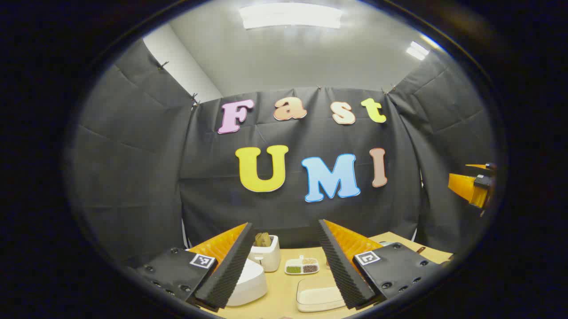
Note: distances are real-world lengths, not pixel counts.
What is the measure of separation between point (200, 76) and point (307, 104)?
2.26 meters

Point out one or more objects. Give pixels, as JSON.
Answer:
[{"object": "wooden worktop", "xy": [279, 292]}]

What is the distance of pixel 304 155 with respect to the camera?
3.004ft

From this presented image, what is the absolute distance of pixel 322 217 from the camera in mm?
798

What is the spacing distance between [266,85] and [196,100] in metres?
1.66

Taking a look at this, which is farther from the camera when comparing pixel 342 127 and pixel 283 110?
pixel 283 110

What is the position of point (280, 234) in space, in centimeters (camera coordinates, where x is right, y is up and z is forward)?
(-2.8, -53.4, 80.3)

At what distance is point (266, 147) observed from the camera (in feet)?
3.14

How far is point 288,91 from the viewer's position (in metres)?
1.12

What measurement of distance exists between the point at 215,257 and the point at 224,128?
114.4 cm

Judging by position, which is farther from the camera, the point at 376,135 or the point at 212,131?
the point at 212,131

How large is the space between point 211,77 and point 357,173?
10.152 ft

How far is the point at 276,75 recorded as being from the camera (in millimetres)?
2165

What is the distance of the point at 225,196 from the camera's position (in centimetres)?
88.1

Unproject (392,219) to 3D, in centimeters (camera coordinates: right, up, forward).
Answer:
(73.3, -45.1, 67.9)

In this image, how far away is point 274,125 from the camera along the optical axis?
3.315 feet

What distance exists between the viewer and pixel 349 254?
7.1cm
